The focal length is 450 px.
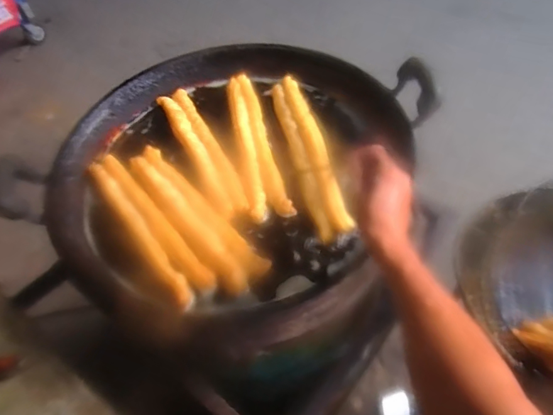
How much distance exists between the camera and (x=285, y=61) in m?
1.004

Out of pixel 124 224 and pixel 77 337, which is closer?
pixel 124 224

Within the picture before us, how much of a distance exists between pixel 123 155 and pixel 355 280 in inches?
20.55

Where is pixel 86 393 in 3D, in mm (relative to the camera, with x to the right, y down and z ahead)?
(-278, 272, 669)

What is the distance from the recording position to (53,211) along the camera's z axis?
2.394ft

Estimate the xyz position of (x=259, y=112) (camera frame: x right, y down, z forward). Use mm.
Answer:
(-33, -189, 894)

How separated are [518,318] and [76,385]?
29.43 inches

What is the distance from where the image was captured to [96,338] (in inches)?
45.49

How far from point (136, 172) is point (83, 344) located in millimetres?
537

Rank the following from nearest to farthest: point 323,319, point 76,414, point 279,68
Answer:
point 76,414
point 323,319
point 279,68

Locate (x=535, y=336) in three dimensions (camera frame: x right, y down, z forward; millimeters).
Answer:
(393, 195, 657)

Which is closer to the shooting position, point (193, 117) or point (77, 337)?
point (193, 117)

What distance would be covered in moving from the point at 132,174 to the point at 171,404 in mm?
740

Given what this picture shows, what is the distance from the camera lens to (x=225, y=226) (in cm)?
73.3

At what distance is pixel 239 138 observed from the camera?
842 mm

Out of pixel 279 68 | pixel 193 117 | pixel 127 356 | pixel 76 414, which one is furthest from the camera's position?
pixel 127 356

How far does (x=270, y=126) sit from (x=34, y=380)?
0.575 meters

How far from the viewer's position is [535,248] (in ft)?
2.795

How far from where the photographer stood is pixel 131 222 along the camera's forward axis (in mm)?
754

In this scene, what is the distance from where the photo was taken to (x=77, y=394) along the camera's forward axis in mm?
666

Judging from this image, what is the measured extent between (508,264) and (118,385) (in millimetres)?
1008

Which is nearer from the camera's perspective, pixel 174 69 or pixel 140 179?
pixel 140 179

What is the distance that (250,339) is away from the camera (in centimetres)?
72.8
